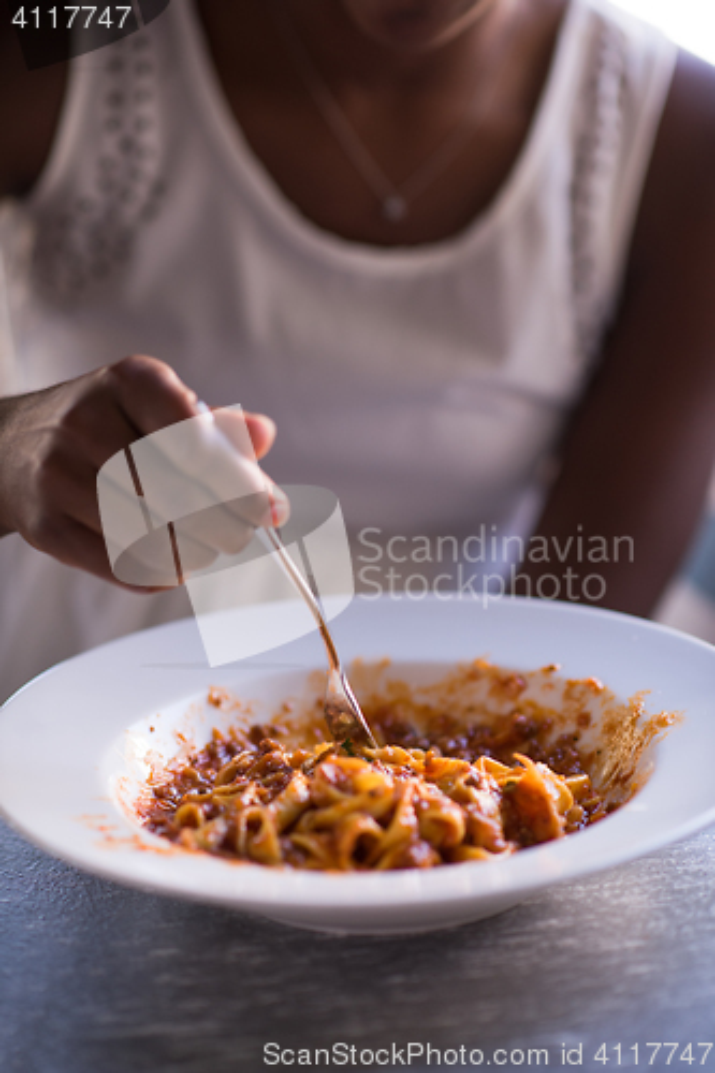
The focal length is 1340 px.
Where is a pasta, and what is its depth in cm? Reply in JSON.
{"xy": [376, 795], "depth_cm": 44.7}
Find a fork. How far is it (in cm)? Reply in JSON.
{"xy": [338, 681], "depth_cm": 55.5}
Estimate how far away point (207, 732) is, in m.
0.556
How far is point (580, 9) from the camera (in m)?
0.782
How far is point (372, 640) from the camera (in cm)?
61.0
